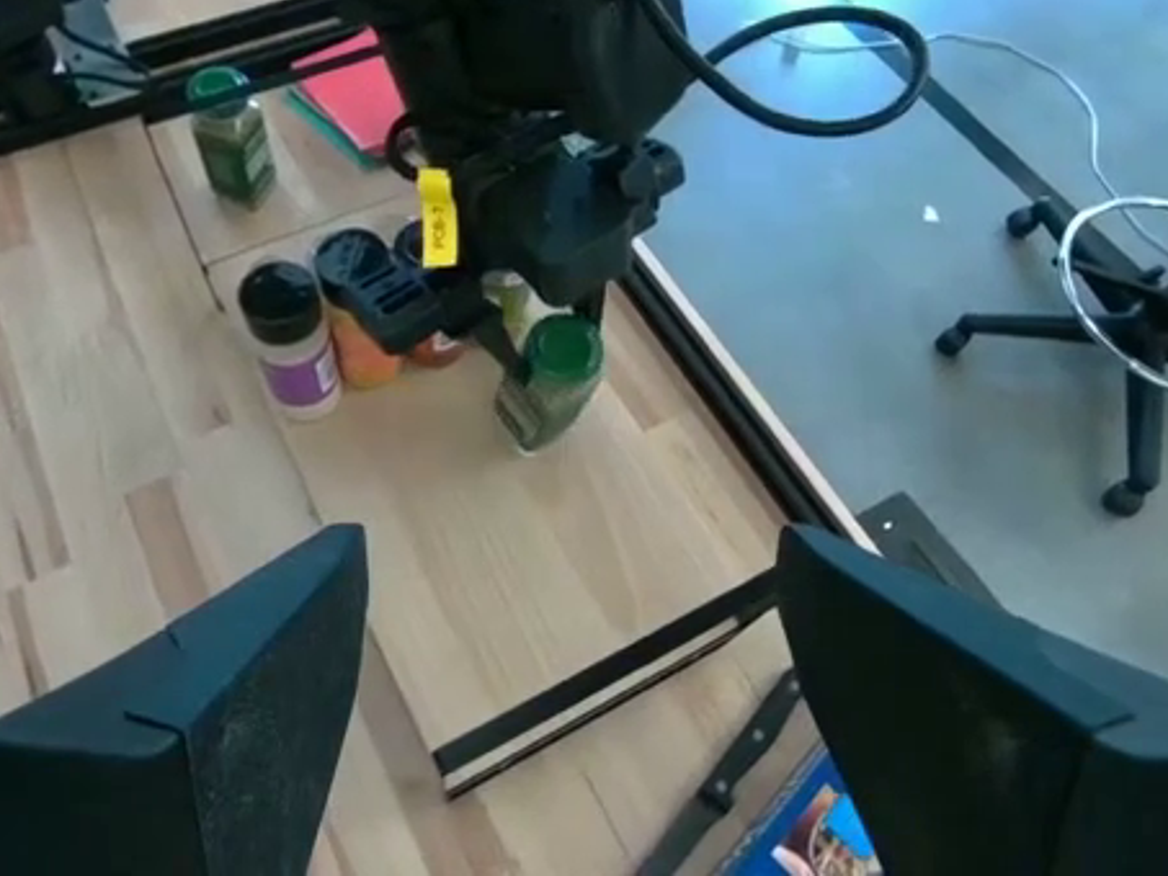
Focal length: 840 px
If a robot misplaced the green-lidded spice jar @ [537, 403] onto the black lid @ [279, 297]'s location, which direction in the image fixes it, right or left?
[A] right
[B] left
[A]

In a horizontally mirrored copy of this shot, the black lid @ [279, 297] sits on which side of the green lid @ [565, 338], right or left?
[A] left
[B] right
[B]

